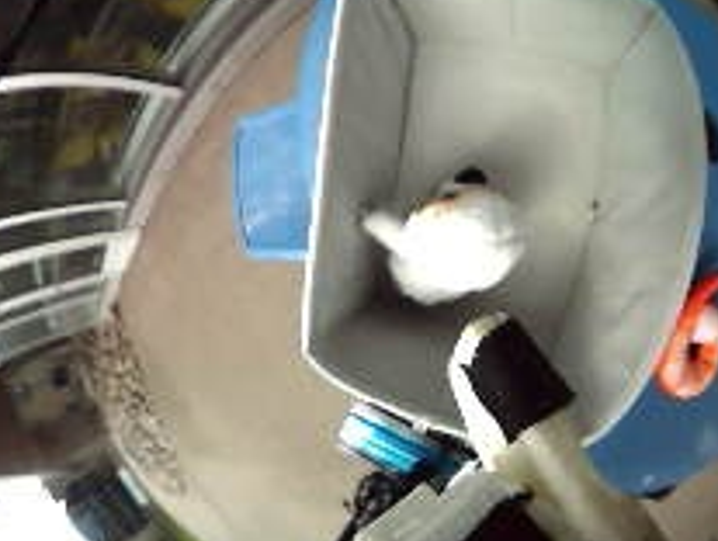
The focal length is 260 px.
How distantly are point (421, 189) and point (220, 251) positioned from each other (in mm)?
1601

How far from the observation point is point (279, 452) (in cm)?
178.1

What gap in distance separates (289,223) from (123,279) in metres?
3.260

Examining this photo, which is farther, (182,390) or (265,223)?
(182,390)

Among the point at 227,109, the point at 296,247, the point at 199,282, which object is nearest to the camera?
the point at 296,247

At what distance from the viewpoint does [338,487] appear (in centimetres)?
158.1

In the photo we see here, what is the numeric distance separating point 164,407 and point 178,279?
250.8 centimetres

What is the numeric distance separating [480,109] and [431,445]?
19.37 inches

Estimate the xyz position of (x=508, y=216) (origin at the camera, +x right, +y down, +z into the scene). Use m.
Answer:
(0.092, -0.035, 0.151)

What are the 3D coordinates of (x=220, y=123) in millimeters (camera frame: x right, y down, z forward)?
(-822, -925, 1375)

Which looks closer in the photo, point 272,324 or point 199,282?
point 272,324

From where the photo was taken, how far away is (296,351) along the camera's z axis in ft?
4.762

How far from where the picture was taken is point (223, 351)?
178.4 centimetres

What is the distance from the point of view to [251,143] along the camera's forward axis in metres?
0.755

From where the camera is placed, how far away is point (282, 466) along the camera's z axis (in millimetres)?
1820

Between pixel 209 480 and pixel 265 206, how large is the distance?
447.3 centimetres

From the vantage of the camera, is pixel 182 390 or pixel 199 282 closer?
pixel 199 282

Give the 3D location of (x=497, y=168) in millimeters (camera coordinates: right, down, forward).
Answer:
(141, -106, 245)

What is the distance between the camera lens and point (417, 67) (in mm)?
251

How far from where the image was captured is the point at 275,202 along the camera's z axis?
756mm

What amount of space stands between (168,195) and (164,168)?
0.243 meters

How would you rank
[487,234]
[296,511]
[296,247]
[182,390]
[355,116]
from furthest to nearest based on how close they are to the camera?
[182,390]
[296,511]
[296,247]
[355,116]
[487,234]

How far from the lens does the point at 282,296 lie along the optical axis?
55.37 inches
